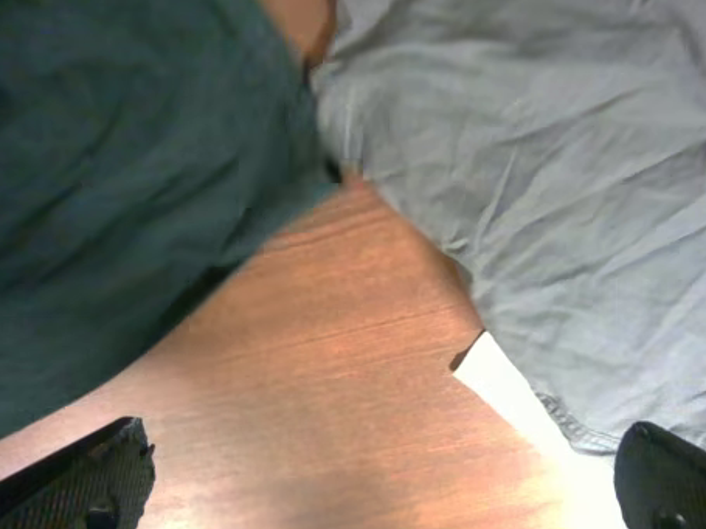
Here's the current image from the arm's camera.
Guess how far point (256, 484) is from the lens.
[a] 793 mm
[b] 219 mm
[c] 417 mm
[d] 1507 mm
c
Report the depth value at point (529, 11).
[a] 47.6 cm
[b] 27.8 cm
b
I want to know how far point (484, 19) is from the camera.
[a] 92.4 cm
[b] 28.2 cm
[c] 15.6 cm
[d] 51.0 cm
b
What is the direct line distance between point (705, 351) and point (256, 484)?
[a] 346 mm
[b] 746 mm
a
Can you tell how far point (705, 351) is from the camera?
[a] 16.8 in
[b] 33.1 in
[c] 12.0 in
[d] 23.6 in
c
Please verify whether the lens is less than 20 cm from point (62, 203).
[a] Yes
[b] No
b
